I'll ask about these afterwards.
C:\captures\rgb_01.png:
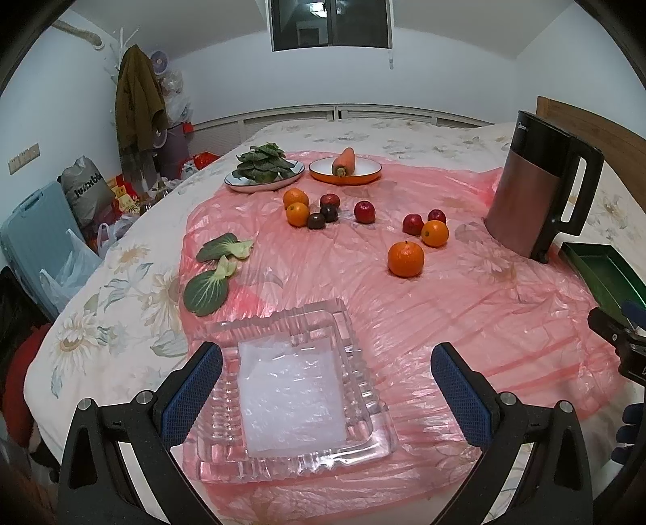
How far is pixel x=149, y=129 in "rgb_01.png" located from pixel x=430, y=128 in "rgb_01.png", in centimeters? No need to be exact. 177 cm
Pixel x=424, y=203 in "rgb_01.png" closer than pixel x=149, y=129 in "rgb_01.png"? Yes
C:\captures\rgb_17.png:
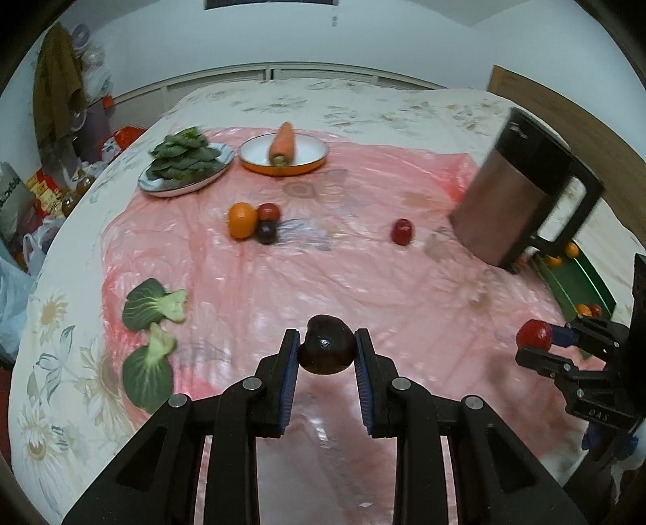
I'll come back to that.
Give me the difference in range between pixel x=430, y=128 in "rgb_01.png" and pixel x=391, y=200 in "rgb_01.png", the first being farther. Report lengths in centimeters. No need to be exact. 69 cm
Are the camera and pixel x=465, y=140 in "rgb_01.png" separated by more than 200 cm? No
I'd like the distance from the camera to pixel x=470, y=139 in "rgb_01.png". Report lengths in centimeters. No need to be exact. 97 cm
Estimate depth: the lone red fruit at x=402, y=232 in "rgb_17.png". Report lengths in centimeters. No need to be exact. 31 cm
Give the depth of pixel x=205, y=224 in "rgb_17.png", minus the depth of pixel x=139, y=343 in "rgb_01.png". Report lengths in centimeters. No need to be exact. 8 cm
